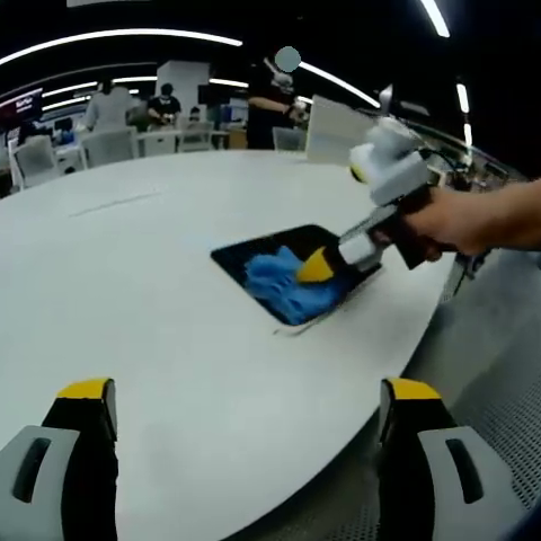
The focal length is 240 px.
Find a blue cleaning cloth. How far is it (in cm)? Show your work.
Position in the image: (269, 282)
Opposite edges: (245, 264), (332, 307)
Size in pixels = √((332 - 245)² + (307 - 264)²) = 97 px
True size ≈ 10.7 cm
Distance = focal length × true size / size in pixels = 240 × 10.7 / 97 = 26.5 cm
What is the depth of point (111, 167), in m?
0.811
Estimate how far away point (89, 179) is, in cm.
66.6
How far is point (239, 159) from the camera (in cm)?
96.4
